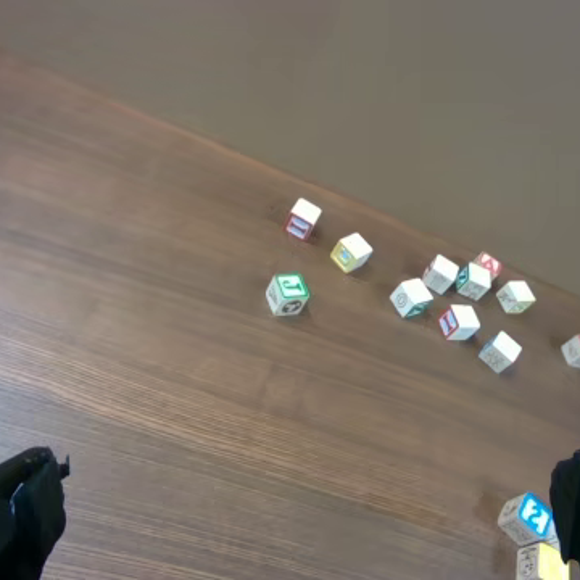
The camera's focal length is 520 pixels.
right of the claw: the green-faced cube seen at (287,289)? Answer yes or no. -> no
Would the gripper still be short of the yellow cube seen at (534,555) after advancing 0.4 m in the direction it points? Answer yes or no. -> no
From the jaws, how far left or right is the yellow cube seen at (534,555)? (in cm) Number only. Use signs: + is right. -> 18.3
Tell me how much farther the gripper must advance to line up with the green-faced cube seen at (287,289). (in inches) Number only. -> 15.3
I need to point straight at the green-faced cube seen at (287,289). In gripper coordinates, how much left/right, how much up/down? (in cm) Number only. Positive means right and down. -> [-3.0, 15.0]
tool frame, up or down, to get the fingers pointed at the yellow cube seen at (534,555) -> down
